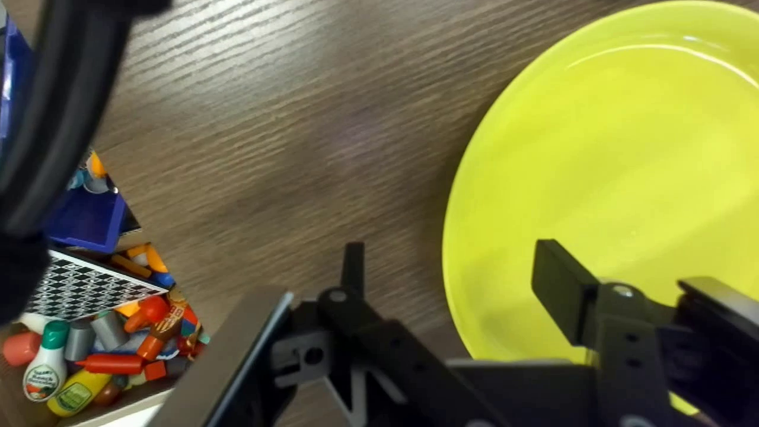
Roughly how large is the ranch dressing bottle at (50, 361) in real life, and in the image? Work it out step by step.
True span: about 14.8 cm
Endpoints: (34, 401), (67, 324)
Span in pixels = sqrt((67 - 34)^2 + (401 - 324)^2) = 84 px
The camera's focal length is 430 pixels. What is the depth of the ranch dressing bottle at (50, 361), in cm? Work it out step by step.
Depth = focal length * true span / span in pixels = 430 * 14.8 / 84 = 75.8 cm
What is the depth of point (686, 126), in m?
0.19
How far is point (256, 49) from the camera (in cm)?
17.1
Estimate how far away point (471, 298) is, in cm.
19.9
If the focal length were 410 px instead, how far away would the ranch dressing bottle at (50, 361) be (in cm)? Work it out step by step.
Depth = focal length * true span / span in pixels = 410 * 14.8 / 84 = 72.2 cm
